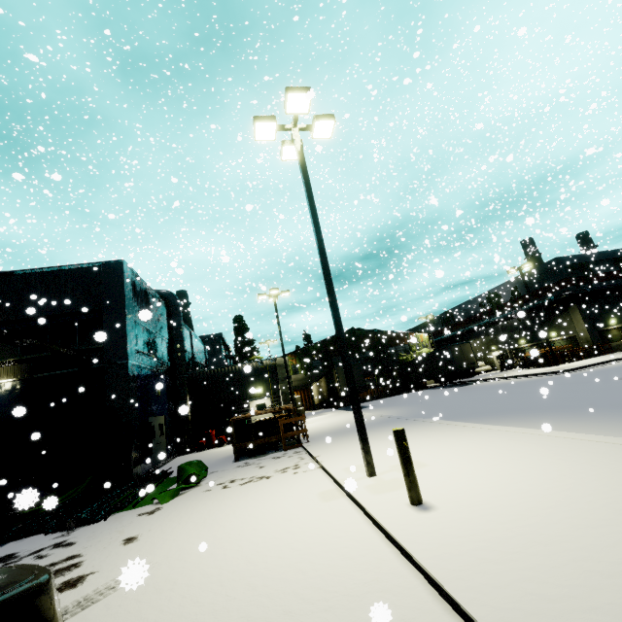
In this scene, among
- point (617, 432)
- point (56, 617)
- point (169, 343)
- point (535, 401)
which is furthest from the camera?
point (169, 343)

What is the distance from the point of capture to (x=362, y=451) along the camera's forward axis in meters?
7.08

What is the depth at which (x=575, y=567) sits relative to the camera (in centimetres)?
294

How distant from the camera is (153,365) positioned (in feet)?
59.4

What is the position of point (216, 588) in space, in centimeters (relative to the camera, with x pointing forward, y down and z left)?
(405, 362, 124)

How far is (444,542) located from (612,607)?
5.29 feet

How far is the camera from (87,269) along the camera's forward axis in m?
15.1

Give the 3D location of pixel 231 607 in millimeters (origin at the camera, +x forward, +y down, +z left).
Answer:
(3594, 3431, 915)

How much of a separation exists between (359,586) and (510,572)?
62.6 inches

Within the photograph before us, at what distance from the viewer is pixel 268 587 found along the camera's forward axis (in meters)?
3.85

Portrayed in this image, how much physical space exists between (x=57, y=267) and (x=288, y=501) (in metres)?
15.2

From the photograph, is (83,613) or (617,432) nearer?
(83,613)

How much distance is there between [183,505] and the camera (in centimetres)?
824

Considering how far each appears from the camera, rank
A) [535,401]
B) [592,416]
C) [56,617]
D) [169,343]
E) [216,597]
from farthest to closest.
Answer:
[169,343]
[535,401]
[592,416]
[216,597]
[56,617]

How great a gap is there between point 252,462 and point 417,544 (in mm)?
9895

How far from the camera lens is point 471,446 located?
774 cm

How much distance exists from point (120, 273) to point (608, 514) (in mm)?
17640

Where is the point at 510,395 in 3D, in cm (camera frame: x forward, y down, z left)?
(1766, 477, -1134)

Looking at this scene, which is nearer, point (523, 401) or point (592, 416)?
point (592, 416)

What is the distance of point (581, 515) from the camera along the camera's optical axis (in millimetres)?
3760

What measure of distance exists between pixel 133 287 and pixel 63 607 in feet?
48.9

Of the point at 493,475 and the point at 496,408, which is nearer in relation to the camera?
the point at 493,475

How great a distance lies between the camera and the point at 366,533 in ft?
15.5
